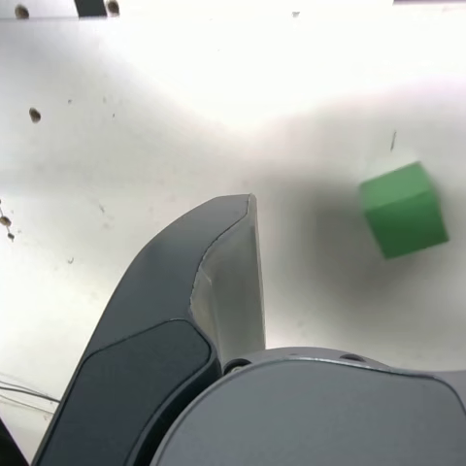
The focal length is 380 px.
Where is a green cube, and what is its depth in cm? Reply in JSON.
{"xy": [400, 199], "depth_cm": 21.7}
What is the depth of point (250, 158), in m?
0.26
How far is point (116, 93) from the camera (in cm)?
25.8
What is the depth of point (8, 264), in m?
0.37
